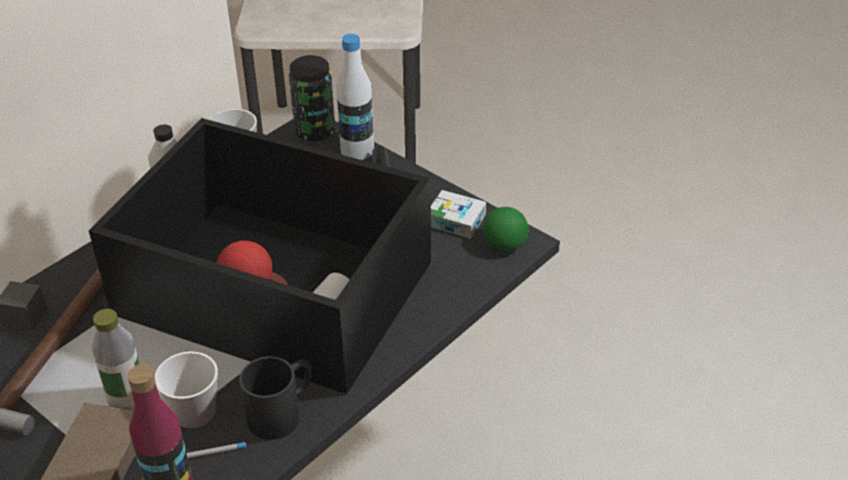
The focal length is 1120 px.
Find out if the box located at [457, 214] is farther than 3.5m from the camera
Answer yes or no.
no
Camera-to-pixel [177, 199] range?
Along the camera's viewing axis, pixel [177, 199] is 1.77m out.
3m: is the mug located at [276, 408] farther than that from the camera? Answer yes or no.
no
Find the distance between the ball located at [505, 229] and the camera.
The ball located at [505, 229] sits 1.76m from the camera.
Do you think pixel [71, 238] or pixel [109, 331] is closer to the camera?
Of pixel [71, 238] and pixel [109, 331], the shallower in depth is pixel [109, 331].
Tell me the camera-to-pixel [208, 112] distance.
Along the camera's viewing axis, pixel [208, 112] is 2.25m out.
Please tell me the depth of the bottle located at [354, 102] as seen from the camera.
The bottle located at [354, 102] sits 1.92m from the camera.
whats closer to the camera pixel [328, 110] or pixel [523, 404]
Of pixel [328, 110] and pixel [523, 404], the one in front from the camera's view is pixel [328, 110].
